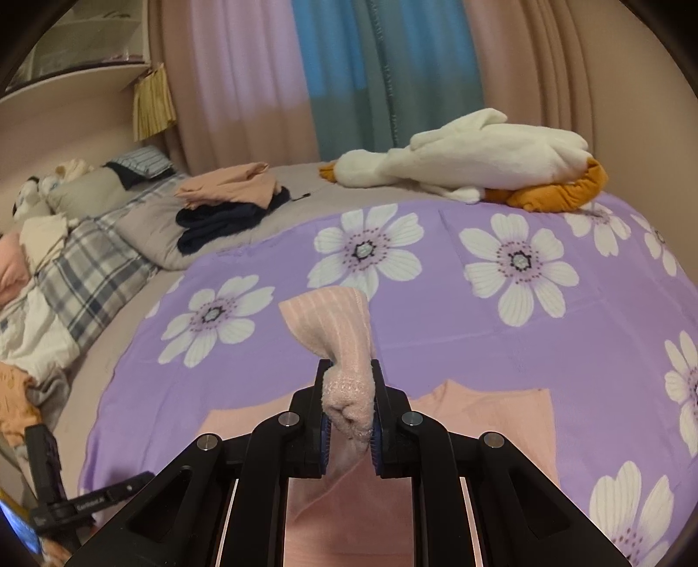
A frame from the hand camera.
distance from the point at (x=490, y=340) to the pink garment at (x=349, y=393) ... 30.0 centimeters
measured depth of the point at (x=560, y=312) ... 31.4 centimeters
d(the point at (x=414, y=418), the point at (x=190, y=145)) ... 165.3 centimeters
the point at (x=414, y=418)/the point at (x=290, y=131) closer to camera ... the point at (x=414, y=418)
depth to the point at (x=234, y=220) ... 61.4 centimeters
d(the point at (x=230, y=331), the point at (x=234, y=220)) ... 32.4 centimeters
